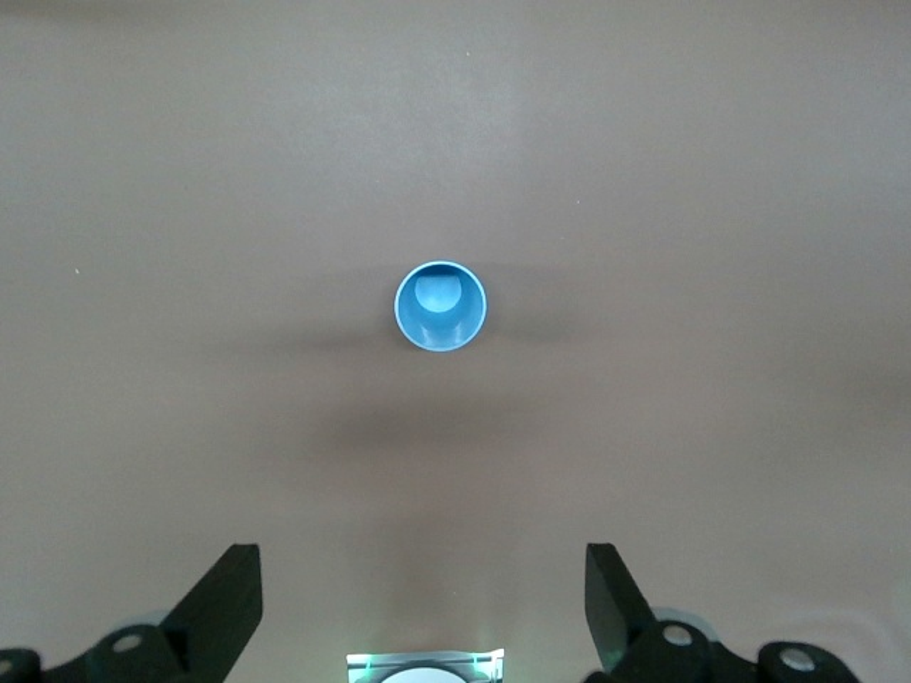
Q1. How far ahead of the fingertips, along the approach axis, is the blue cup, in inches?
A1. 16.3 in

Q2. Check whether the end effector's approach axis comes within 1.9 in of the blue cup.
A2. no

